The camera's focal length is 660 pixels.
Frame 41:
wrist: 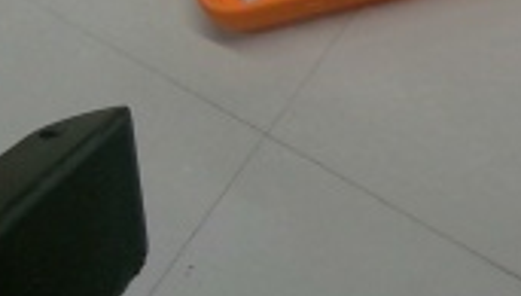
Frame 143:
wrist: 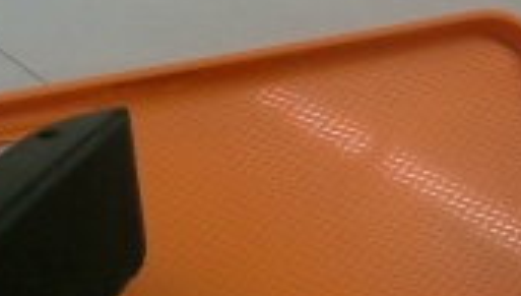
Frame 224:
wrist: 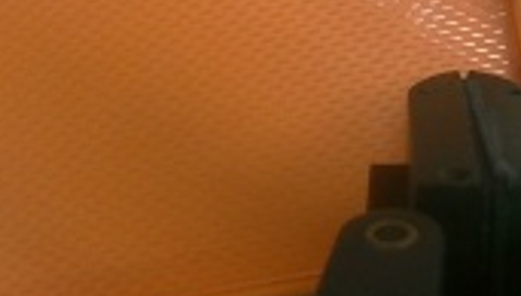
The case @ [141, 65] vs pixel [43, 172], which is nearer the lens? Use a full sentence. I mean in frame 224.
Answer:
When the case @ [141, 65] and pixel [43, 172] are compared by distance to the camera, the closer is the case @ [141, 65].
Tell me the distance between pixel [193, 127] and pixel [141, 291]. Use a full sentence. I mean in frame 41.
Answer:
Taking depth into account, pixel [193, 127] and pixel [141, 291] are 5.1 cm apart.
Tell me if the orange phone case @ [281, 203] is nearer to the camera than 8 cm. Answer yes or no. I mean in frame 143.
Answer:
no
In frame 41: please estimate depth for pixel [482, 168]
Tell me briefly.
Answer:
The depth of pixel [482, 168] is 18.3 cm.
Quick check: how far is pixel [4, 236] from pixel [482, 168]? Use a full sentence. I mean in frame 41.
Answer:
A straight line from pixel [4, 236] to pixel [482, 168] would be 14.2 cm long.
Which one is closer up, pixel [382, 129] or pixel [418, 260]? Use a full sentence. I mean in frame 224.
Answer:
In the comparison between pixel [382, 129] and pixel [418, 260], the closer to the camera is pixel [418, 260].
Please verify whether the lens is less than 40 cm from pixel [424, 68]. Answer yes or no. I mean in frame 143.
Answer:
yes
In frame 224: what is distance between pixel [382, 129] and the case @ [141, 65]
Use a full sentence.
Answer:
The case @ [141, 65] lies at a distance from pixel [382, 129] of about 3.7 cm.
